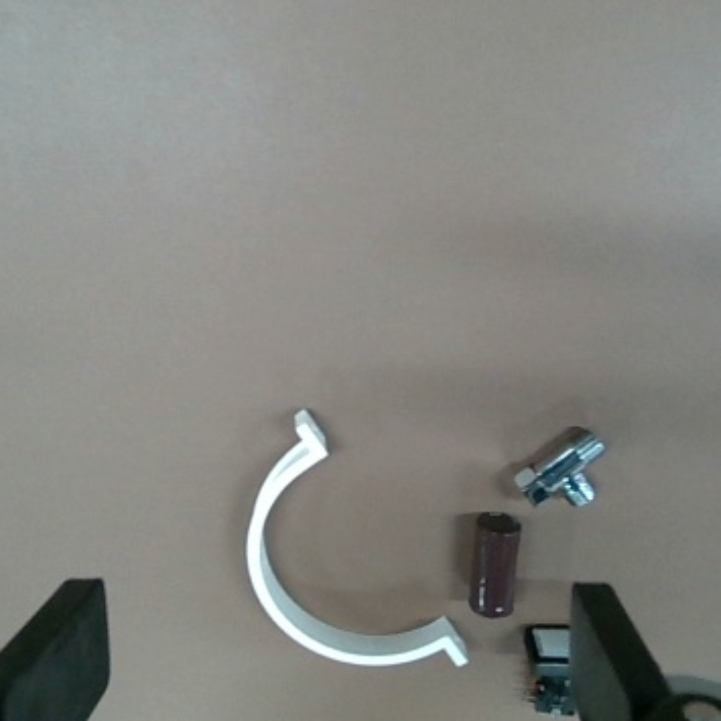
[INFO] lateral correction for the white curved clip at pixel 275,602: Left
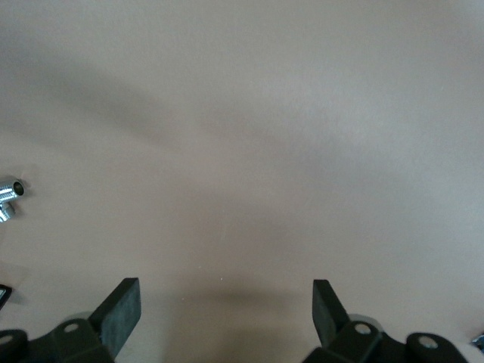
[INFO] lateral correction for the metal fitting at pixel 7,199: Left
